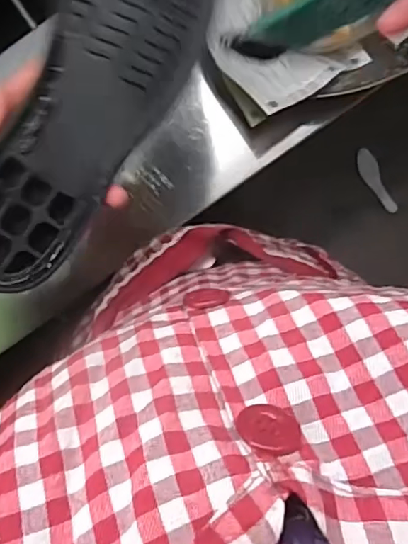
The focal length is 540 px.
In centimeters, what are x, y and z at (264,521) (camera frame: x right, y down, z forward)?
(1.8, 7.7, 17.3)

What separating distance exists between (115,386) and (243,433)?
0.055 meters

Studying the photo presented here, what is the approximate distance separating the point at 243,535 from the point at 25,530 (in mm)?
72

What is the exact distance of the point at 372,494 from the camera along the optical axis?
0.193 m

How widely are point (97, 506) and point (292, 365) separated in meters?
0.090

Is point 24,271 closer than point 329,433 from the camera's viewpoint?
No

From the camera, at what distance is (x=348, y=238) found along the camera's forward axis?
135.9 cm

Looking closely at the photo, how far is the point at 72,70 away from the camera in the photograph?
0.934 feet

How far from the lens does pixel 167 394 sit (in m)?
0.211

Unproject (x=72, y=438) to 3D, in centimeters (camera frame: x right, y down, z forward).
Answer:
(-5.1, 6.4, 20.7)

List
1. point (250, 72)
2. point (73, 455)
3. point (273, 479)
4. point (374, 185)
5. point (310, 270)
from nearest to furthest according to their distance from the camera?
point (273, 479), point (73, 455), point (310, 270), point (250, 72), point (374, 185)

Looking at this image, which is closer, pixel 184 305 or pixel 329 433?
pixel 329 433

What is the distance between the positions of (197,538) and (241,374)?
0.216 ft

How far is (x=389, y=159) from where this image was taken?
4.084 ft

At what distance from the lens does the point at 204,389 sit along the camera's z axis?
216 millimetres

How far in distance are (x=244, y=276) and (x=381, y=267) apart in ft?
3.361

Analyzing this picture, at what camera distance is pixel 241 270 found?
40.9 centimetres

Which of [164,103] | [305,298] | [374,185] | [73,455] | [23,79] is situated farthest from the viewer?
[374,185]

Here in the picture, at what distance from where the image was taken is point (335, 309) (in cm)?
23.3

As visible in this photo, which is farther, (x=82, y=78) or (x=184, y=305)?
(x=82, y=78)

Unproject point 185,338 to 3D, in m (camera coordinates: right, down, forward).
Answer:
(-0.008, 0.029, 0.236)

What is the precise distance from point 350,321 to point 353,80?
32.9cm

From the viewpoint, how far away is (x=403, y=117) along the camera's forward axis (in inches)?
46.99
